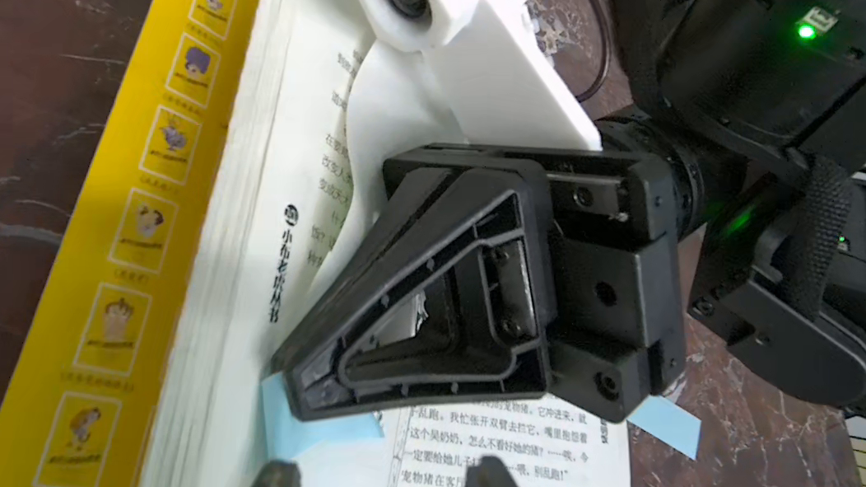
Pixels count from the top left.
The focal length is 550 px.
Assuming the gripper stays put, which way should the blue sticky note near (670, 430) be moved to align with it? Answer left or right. left
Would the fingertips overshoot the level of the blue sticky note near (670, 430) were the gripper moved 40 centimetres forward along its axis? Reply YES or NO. YES.
